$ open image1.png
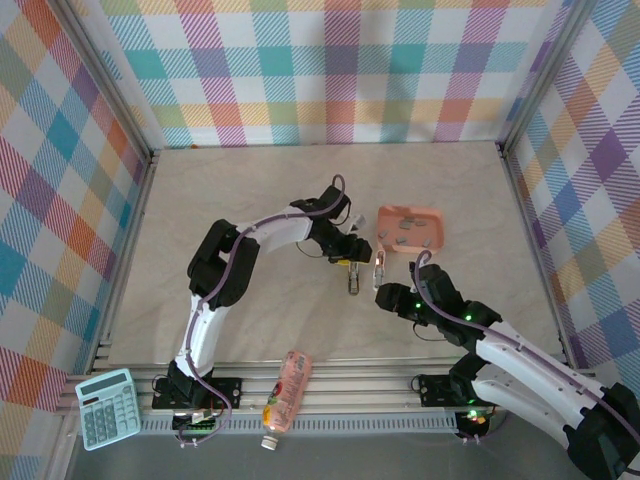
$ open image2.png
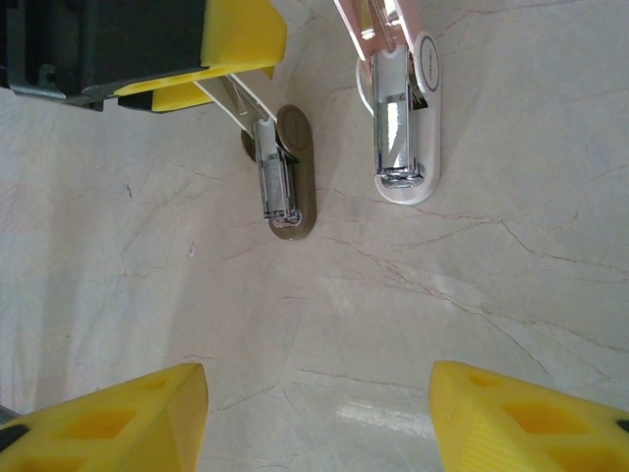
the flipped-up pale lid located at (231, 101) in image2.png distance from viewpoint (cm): 18
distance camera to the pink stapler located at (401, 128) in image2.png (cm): 15
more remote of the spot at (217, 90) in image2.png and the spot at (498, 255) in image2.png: spot at (217, 90) in image2.png
